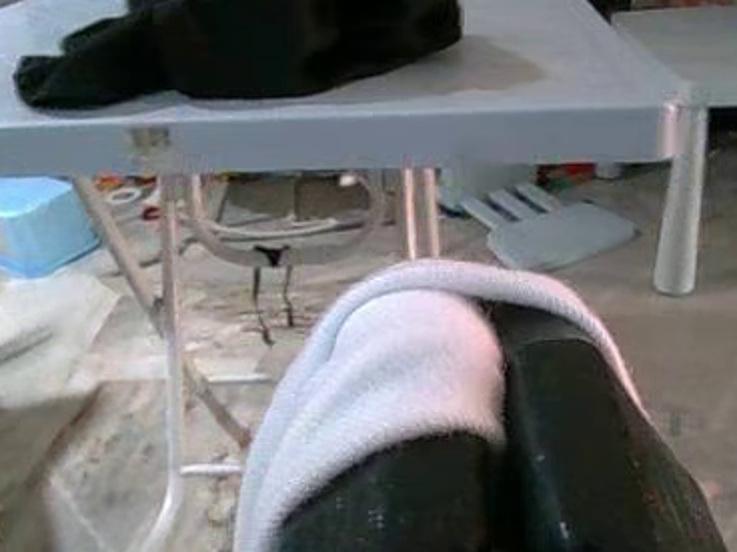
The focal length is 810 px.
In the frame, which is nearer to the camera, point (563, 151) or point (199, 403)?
point (563, 151)

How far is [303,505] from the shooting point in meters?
0.07

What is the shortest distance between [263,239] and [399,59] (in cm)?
47.0

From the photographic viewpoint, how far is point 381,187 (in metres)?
1.06

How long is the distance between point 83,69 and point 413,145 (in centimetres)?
24.2

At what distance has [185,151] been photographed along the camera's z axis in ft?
1.90

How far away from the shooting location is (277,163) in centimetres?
58.0

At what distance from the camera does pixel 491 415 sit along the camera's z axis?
7.1cm

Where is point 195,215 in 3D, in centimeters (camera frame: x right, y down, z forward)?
(-22.7, -8.0, 108.3)

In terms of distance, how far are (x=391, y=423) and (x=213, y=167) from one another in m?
0.54

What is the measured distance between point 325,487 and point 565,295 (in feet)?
0.12

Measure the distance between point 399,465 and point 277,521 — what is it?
0.43 inches

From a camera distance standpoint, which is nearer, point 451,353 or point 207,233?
point 451,353

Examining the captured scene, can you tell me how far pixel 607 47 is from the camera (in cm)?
69.3

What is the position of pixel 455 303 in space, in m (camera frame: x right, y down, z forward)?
(0.009, 0.003, 0.084)

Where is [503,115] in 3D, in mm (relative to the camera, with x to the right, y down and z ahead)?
(93, -111, 562)

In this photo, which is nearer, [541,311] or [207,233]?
[541,311]

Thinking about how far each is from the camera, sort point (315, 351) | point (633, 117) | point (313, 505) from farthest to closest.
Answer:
point (633, 117) → point (315, 351) → point (313, 505)

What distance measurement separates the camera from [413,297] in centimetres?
8.6

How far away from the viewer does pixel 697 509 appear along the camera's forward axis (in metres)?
0.07

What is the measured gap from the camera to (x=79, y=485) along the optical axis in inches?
51.20

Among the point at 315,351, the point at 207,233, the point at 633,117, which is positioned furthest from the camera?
the point at 207,233

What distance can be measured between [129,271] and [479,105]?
60.7cm
